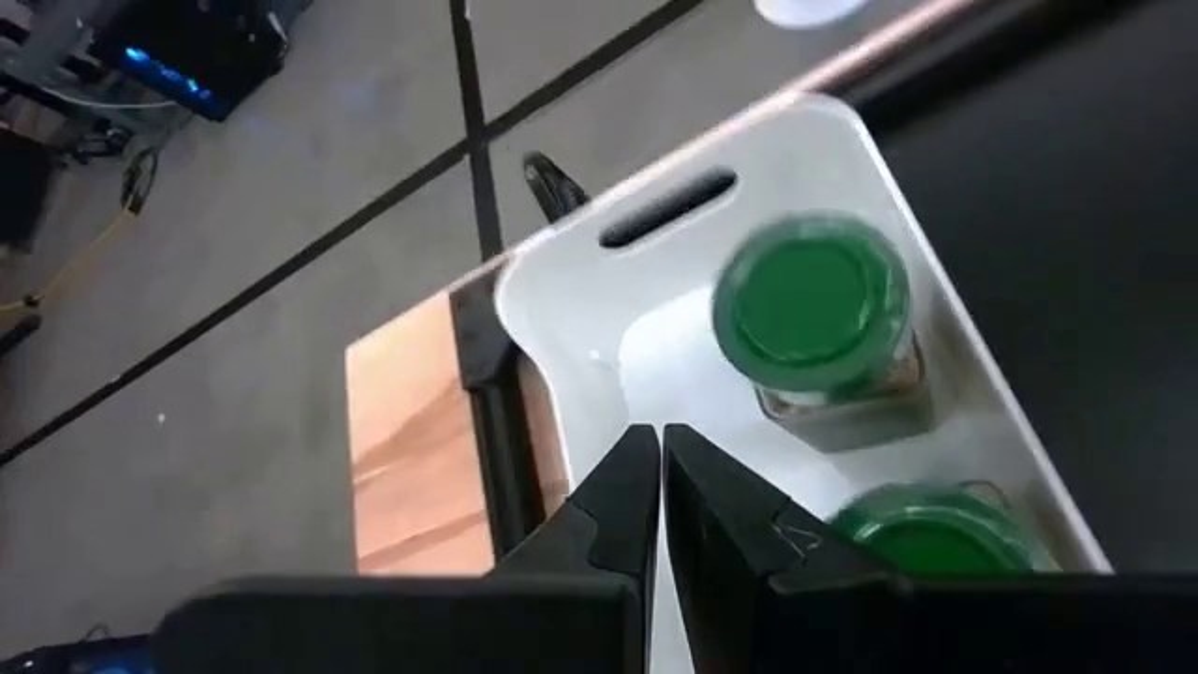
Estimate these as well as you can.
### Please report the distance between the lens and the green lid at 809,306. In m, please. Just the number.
0.14

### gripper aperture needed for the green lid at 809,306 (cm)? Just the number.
4

